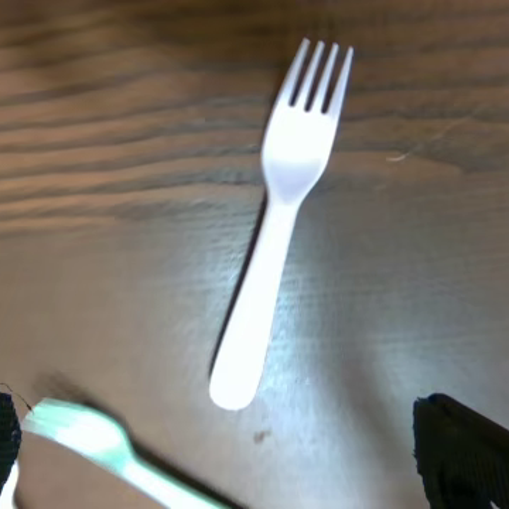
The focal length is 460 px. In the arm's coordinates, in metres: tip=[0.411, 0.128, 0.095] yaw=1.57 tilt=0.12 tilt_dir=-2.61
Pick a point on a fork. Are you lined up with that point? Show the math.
Fork: pixel (300, 132)
Where the gripper would land: (221, 247)
Gap right in the image ~ 0.029 m
Gap up in the image ~ 0.049 m
Image right, in the arm's axes = (cos(yaw), sin(yaw)) = (cos(1.57), sin(1.57)) = (0.001, 1.000)
Image up, in the arm's axes = (-sin(yaw), cos(yaw)) = (-1.000, 0.001)
Move = gap right * image right + gap up * image up = 0.029 * (0.001, 1.000) + 0.049 * (-1.000, 0.001) = (-0.049, 0.029) m
Goal = tip + move = (0.411, 0.128) + (-0.049, 0.029) = (0.362, 0.157) m
Distance to move = sqrt((-0.049)**2 + 0.029**2) = 0.057 m
Lined up (within 0.02 m)? 0.057 >= 0.02, so no
